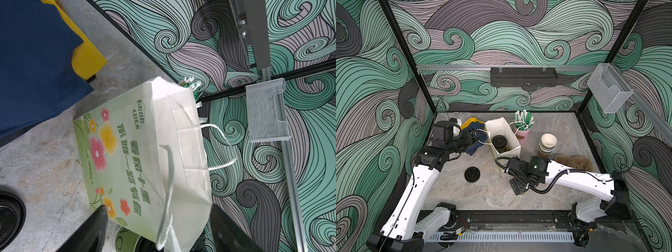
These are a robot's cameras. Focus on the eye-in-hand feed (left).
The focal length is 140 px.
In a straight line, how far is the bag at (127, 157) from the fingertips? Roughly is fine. Approx. 123 millimeters.
